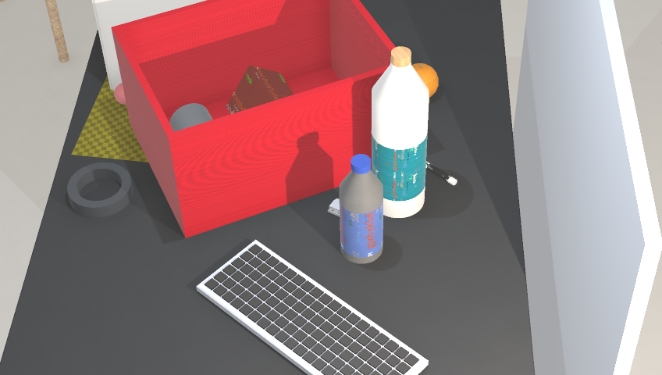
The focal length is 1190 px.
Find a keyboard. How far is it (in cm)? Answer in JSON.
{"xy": [304, 318], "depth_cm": 178.7}
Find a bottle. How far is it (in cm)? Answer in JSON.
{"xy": [361, 212], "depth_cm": 179.5}
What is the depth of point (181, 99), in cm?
211.3
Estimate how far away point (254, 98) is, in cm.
202.3
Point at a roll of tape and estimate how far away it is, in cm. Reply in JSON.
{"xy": [104, 205], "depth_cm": 195.0}
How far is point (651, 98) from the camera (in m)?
3.21
